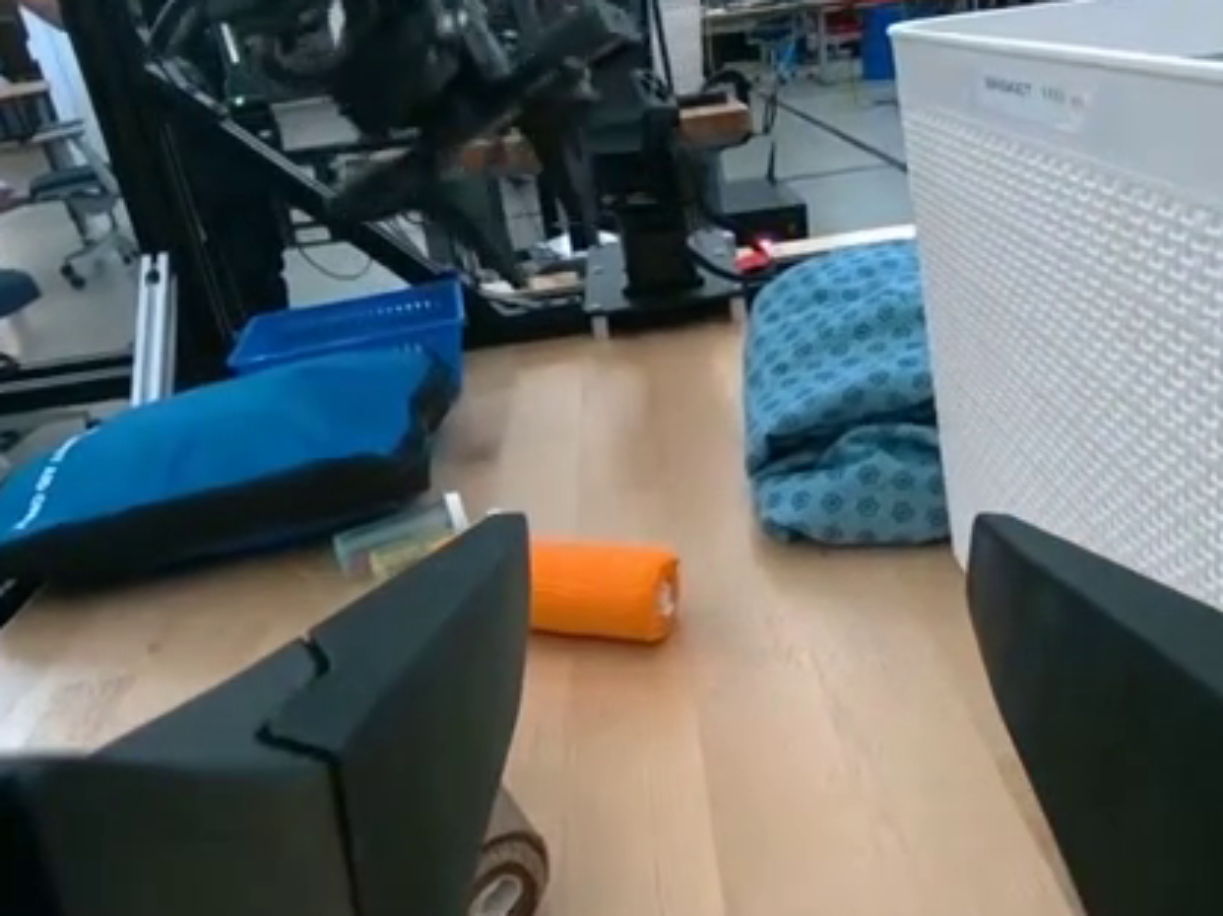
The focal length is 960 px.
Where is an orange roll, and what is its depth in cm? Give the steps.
Location: (607, 586)
Edge pixels: (600, 635), (607, 544)
Size in the image = sqrt((607 - 600)^2 + (635 - 544)^2) = 91 px
True size ≈ 3.6 cm
Distance from the camera = focal length * true size / size in the image = 960 * 3.6 / 91 = 38.0 cm
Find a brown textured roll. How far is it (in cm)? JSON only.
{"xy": [515, 867], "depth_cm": 26.3}
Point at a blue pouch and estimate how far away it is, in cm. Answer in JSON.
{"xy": [273, 456], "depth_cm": 47.2}
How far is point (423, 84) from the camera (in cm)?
44.3
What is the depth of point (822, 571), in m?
0.418
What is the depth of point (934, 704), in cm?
33.6
